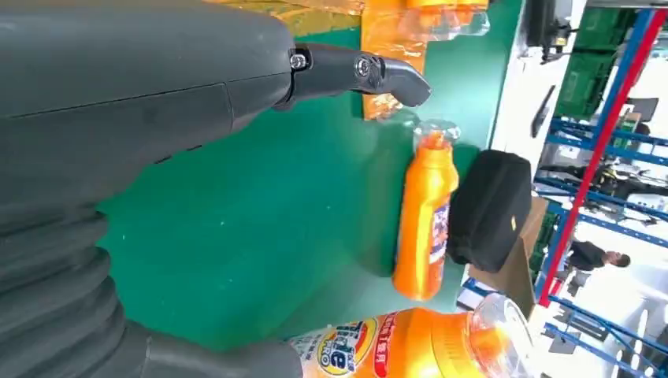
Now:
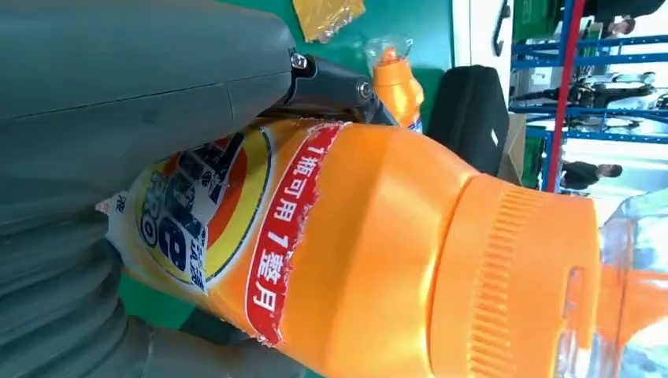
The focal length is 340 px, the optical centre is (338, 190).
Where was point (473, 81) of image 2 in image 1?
[505, 169]
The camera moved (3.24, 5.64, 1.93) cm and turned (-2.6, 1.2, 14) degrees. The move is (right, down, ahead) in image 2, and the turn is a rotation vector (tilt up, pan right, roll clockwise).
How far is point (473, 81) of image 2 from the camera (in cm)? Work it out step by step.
In image 1: (505, 169)
Lens distortion: small
With the camera's turn undone = (505, 169) rotated by (2.6, -1.2, -14) degrees = (486, 115)
Disparity in y = 115 - 81 = 34 px
Pixels from centre = 115 - 190 = -75 px
Depth = (focal length * move down - pixels from centre * move ahead) / disparity = (340 * 5.64 - (-75) * 1.93) / 34 = (1917.6 - (-144.75)) / 34 = 2062.35 / 34 = 60.7 cm
